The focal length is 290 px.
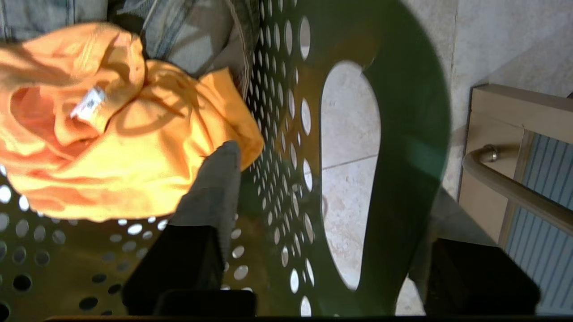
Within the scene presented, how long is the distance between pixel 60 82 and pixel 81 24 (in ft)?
0.158

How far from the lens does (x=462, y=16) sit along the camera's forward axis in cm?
46.0

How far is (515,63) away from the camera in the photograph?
51.5 centimetres

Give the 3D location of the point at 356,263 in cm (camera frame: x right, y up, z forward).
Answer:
(15.4, -22.5, 63.4)

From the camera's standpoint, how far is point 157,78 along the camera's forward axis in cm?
24.9

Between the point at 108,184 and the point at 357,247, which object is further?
the point at 357,247

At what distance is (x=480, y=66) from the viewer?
50.2 cm

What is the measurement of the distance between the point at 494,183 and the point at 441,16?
0.893ft

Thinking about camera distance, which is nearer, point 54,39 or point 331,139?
point 54,39

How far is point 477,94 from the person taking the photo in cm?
50.1

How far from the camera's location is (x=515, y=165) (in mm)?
457

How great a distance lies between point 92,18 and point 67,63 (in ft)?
0.133

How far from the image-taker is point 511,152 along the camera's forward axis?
0.460 m

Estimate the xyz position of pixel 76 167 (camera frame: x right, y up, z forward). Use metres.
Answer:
(-0.168, -0.005, 0.230)

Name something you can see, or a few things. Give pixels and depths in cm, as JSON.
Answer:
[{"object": "metal rail", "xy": [505, 179], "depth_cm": 40.9}, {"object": "yellow garment", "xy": [112, 156], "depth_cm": 23.3}]

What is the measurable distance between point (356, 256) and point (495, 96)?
0.400 meters

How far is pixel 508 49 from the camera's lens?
50.1 centimetres
